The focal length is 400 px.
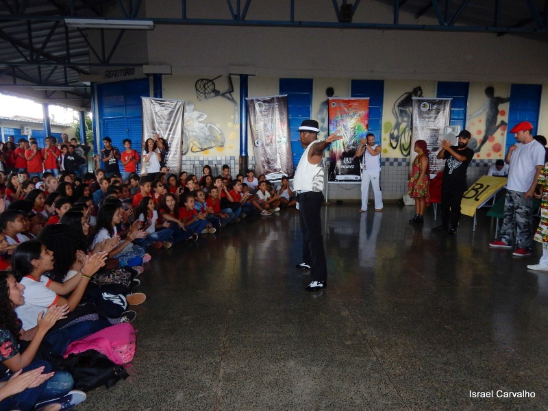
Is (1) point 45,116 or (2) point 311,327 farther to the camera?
(1) point 45,116

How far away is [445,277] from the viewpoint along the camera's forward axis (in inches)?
165

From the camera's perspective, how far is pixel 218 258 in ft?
16.0

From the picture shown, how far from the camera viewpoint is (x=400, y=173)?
10016mm

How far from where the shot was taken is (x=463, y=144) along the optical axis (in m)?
6.00

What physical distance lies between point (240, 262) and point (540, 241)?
3.35 metres

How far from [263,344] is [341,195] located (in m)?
7.56

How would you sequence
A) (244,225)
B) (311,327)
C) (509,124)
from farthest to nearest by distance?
(509,124), (244,225), (311,327)

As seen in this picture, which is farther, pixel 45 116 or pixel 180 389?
pixel 45 116

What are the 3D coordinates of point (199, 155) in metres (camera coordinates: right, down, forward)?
(-1.79, -1.20, 9.62)

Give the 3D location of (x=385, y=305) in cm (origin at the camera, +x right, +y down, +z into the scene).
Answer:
(97, 87, 346)

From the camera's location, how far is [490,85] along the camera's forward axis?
9.73m

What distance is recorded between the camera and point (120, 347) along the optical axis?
8.13ft

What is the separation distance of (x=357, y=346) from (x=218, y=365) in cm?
96

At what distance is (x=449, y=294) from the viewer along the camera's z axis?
3.71 m

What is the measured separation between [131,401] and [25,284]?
96 centimetres

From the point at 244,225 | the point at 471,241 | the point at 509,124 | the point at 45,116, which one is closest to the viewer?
the point at 471,241

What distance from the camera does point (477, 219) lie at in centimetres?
782

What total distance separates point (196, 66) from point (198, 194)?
13.9 feet

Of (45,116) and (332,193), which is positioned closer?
(332,193)

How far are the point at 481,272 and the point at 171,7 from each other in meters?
8.48

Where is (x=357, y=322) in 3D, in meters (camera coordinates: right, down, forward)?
(0.66, 0.92, 3.13)

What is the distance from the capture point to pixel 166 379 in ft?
7.75
